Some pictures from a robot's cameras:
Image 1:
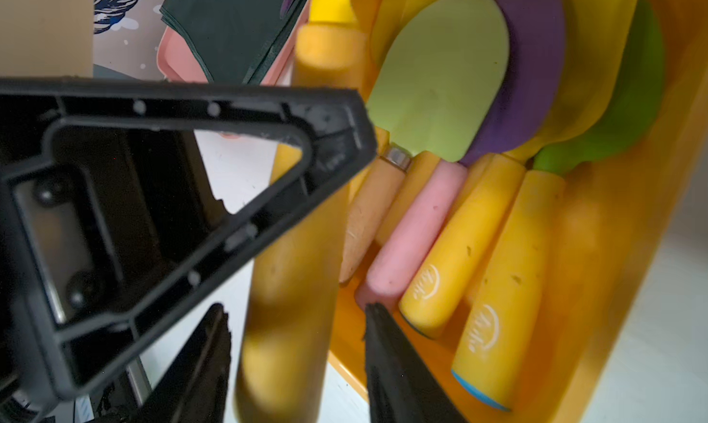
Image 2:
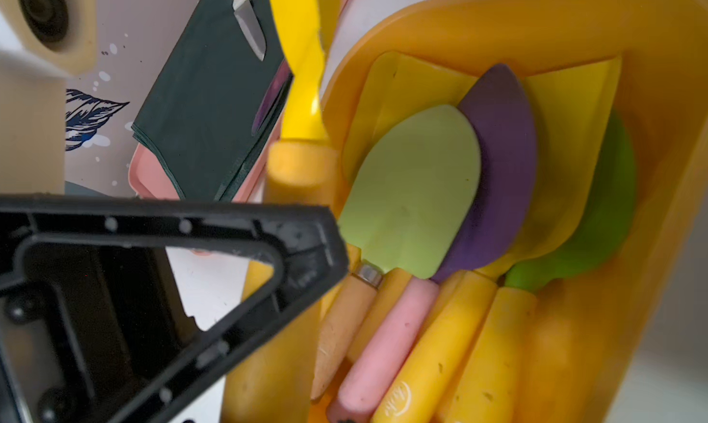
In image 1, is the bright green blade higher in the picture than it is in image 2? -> Yes
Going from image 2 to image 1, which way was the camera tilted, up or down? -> Down
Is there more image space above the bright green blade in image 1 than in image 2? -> No
